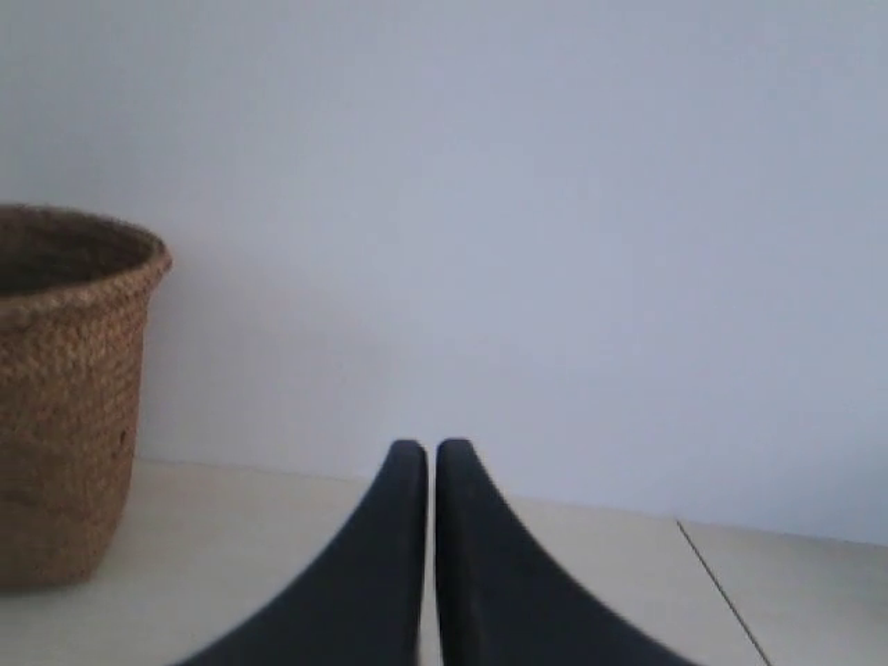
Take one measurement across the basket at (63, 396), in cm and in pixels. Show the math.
Actual size ~ 29.7 cm
Opposite edges: (86, 214), (86, 579)
Size in the image = 579 - 214 = 365 px
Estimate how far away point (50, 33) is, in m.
0.550
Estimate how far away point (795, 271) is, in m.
0.635
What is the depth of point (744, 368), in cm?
66.9
